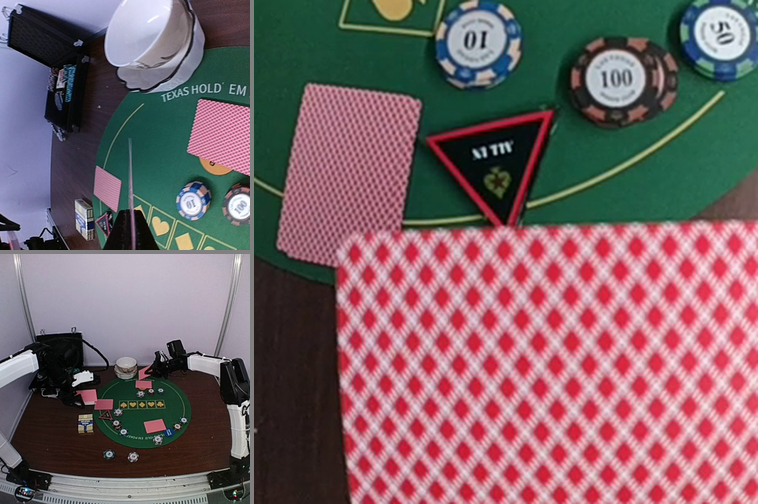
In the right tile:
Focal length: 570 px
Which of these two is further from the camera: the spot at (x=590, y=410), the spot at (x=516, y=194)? The spot at (x=516, y=194).
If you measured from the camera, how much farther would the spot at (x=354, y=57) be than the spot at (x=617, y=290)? 0.212m.
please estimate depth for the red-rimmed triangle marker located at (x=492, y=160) 0.253m.
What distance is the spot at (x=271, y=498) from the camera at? 0.303m.
